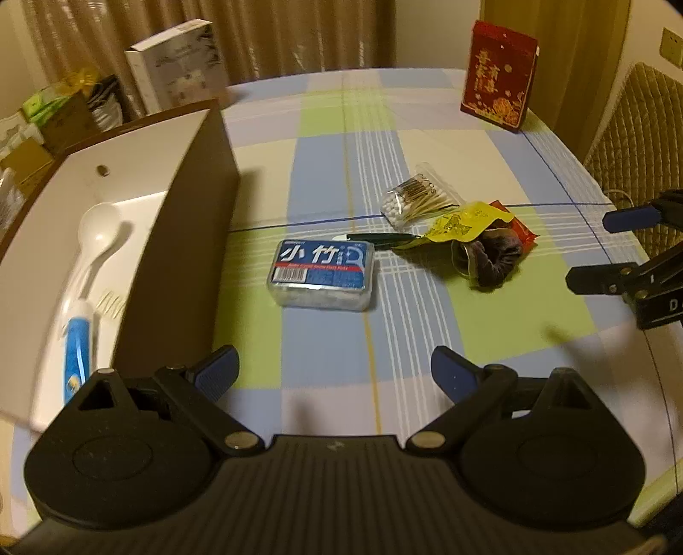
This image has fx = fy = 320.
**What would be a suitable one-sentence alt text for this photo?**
A robot gripper faces a checked tablecloth scattered with small household items beside an open box.

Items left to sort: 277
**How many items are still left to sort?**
277 items

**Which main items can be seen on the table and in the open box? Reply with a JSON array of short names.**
["open box", "white spoon", "blue and white tube", "clear plastic case with blue label", "bag of cotton swabs", "yellow packet", "dark scrunchie", "red packet with gold writing", "white box"]

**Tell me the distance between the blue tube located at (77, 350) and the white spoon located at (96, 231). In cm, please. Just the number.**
17.7

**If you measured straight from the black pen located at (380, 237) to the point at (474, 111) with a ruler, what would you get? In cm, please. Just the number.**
32.6

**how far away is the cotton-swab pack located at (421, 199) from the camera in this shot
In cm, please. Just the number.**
31.0

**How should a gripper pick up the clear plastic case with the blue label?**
Grip its opposite sides gently, keeping it level.

